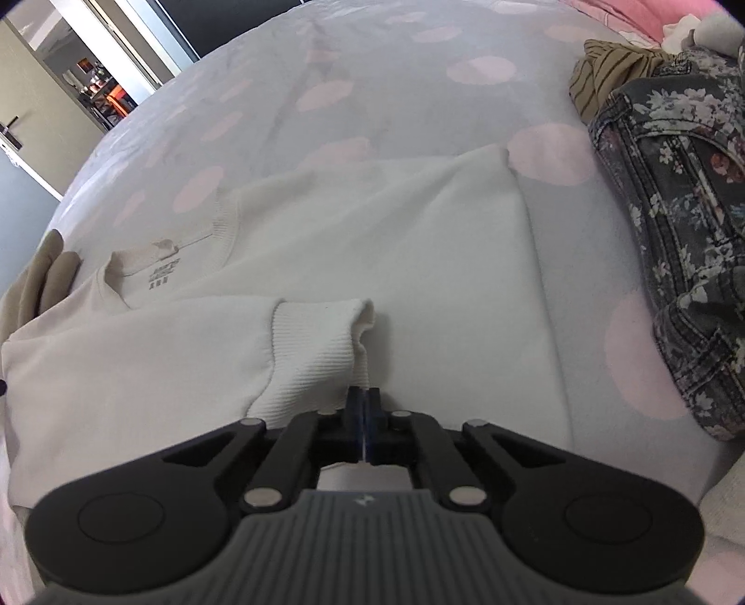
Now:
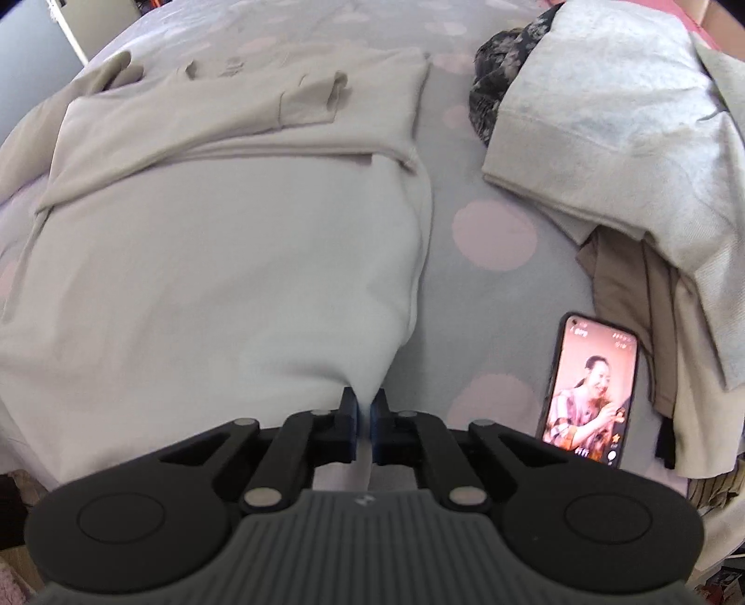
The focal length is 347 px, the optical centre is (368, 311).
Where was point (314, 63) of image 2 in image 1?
[290, 231]
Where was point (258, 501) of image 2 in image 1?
on the gripper
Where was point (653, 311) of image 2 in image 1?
out of view
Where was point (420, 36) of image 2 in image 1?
[454, 100]
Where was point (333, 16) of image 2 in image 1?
[297, 100]
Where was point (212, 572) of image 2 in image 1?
on the gripper
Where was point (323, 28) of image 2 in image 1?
[287, 128]
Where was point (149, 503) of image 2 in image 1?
on the gripper
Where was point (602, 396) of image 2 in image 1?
out of view
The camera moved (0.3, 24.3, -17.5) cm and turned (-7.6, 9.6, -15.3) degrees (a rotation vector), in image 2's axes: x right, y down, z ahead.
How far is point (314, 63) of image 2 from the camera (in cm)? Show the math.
Same point in image 1: (290, 231)
Lens distortion: too large to triangulate
Estimated depth ≈ 39.3 cm
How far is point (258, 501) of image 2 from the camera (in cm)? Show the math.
Same point in image 1: it moves with the camera, so can't triangulate
Estimated depth ≈ 5.4 cm
